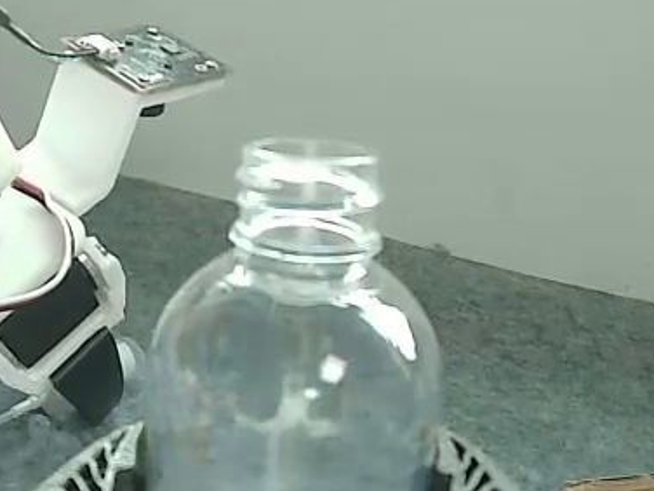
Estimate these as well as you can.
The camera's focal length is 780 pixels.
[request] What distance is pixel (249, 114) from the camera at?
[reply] 17.9 inches
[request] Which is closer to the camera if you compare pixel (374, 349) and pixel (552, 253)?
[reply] Pixel (374, 349)
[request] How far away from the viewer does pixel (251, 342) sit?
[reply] 4.1 inches
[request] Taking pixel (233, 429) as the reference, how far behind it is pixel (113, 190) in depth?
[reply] 14.0 inches
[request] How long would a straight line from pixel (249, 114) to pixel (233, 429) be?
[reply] 14.3 inches
